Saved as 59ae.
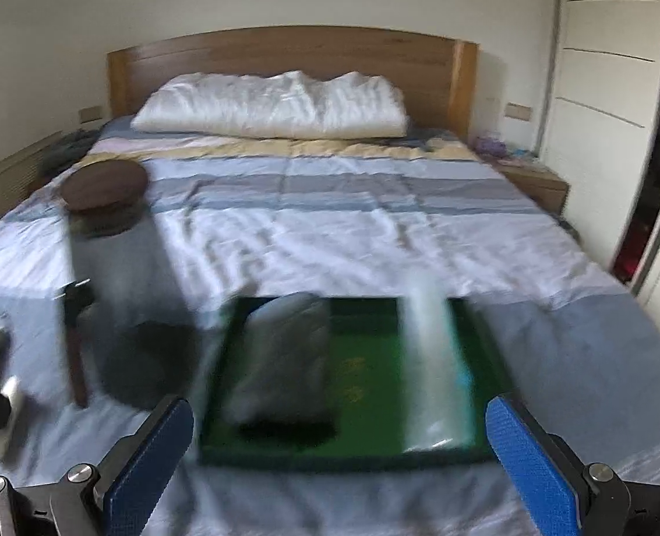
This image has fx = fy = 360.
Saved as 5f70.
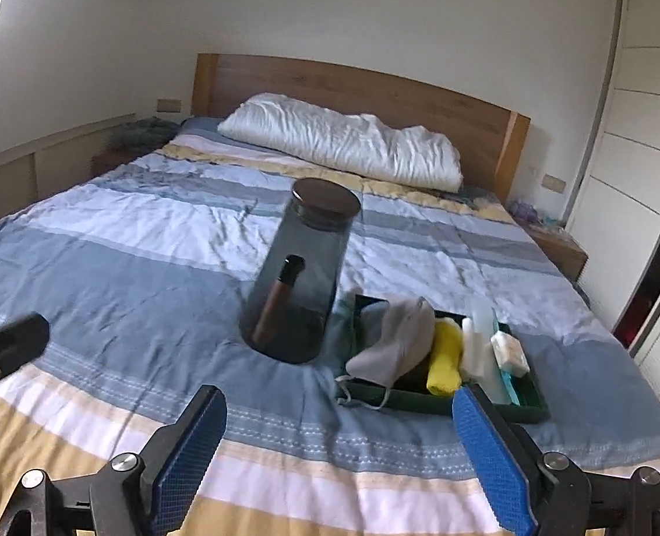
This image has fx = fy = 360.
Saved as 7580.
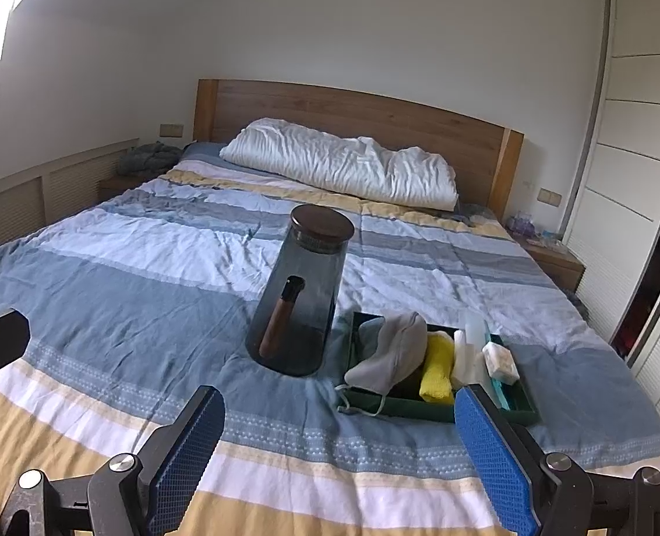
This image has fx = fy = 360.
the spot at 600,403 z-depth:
0.53 metres
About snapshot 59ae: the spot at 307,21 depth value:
1.45 metres
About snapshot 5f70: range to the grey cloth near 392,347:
0.46 metres
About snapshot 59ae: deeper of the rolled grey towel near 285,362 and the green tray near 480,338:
The green tray
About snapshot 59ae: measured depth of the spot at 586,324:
0.46 metres
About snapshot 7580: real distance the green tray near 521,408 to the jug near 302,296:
0.40 metres
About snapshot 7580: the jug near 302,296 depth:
0.49 metres
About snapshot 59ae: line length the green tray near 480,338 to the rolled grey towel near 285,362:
0.23 metres
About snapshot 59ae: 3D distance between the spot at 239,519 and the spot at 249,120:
1.26 metres
